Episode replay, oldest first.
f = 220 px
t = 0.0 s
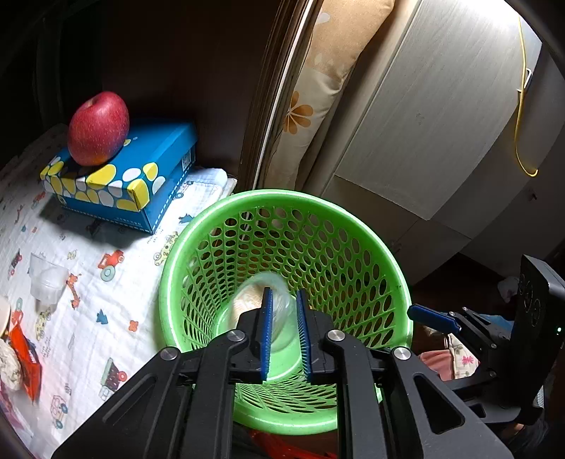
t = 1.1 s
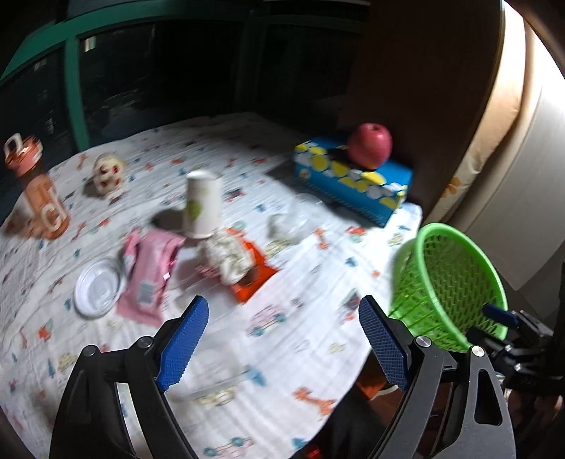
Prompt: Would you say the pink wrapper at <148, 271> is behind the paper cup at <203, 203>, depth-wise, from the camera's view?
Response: no

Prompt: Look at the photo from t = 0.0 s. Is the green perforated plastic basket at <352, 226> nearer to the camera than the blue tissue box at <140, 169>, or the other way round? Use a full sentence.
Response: Of the blue tissue box at <140, 169> and the green perforated plastic basket at <352, 226>, the one in front from the camera's view is the blue tissue box.

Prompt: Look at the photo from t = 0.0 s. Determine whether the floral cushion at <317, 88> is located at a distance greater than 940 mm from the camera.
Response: no

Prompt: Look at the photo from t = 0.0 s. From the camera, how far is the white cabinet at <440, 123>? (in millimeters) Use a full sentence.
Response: The range from the camera to the white cabinet at <440, 123> is 364 mm.

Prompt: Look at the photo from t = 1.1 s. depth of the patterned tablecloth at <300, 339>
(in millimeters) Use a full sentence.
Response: The estimated depth of the patterned tablecloth at <300, 339> from the camera is 239 mm.

